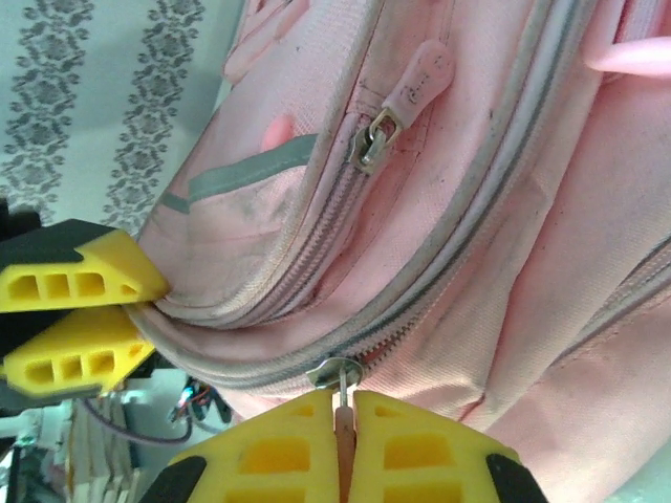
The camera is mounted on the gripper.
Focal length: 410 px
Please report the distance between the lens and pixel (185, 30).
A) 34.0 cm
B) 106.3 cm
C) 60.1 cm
C

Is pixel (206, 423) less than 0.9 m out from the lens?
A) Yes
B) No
A

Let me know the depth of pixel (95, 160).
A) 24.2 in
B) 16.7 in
A

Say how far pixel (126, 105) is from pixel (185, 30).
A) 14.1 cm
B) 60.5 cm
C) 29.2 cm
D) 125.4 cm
A

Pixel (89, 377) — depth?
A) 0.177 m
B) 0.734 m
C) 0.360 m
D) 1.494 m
A

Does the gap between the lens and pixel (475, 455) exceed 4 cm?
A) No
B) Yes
B

